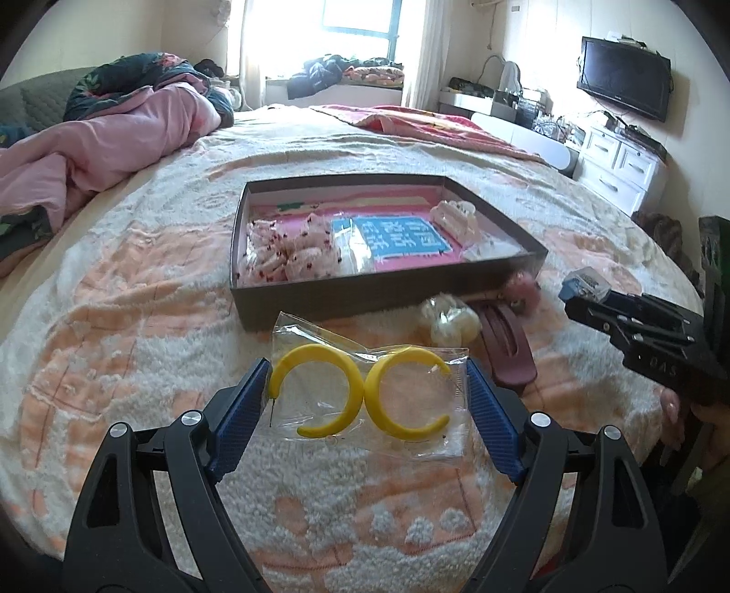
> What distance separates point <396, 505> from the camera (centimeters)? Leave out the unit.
11.3
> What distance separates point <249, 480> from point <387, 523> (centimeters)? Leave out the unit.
7.4
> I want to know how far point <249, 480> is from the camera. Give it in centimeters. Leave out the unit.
11.2
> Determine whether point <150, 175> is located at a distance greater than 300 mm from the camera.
Yep
